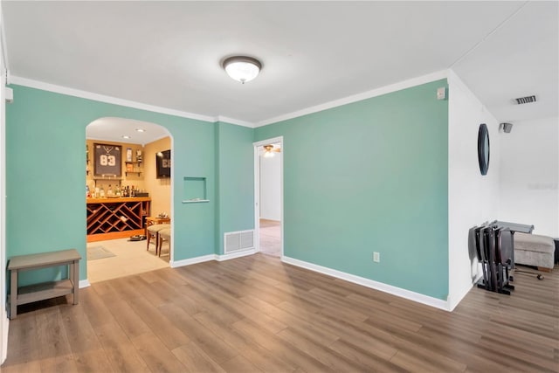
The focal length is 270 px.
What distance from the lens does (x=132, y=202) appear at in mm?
6828

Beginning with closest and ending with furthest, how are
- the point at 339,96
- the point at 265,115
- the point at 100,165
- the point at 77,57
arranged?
the point at 77,57, the point at 339,96, the point at 265,115, the point at 100,165

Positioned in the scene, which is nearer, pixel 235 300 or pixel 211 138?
pixel 235 300

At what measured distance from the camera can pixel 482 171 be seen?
3729 mm

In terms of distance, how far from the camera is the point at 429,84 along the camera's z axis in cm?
293

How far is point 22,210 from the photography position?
3055mm

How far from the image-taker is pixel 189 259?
4.46m

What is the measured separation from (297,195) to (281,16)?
2.86 metres

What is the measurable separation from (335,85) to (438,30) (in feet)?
4.18

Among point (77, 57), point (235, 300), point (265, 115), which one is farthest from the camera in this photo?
point (265, 115)

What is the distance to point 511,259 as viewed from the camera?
3312 mm

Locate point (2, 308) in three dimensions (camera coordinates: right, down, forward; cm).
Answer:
(-198, 87, 196)

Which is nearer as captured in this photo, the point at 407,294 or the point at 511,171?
the point at 407,294

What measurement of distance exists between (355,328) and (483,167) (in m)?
2.88

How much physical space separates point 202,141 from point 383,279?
346cm

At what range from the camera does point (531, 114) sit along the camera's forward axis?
4473 mm

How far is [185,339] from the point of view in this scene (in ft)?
7.52

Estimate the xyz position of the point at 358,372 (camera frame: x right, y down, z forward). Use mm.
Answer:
(541, 1274, 1875)

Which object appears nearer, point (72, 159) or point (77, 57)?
point (77, 57)

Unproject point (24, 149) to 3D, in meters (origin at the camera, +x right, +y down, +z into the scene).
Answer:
(-2.87, -0.41, 3.07)

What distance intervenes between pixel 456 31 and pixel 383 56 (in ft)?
1.89

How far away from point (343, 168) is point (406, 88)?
1217 millimetres

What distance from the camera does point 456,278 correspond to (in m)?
2.91
